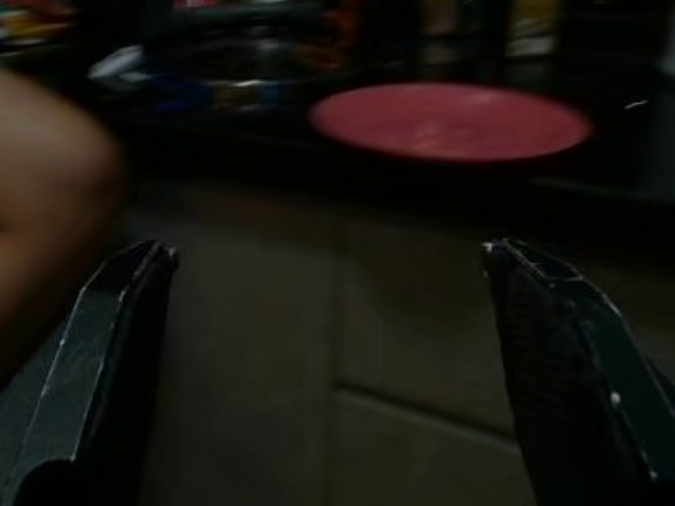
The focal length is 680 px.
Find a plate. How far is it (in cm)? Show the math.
Position in the image: (545, 129)
Edges: (311, 115), (590, 130)
Span in pixels = sqrt((590 - 311)**2 + (130 - 115)**2) = 279 px
Real span ~ 21.5 cm
Depth = focal length * real span / span in pixels = 680 * 21.5 / 279 = 52.4 cm
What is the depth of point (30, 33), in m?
0.92
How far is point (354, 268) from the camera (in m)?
0.57
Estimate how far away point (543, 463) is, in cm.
8.3
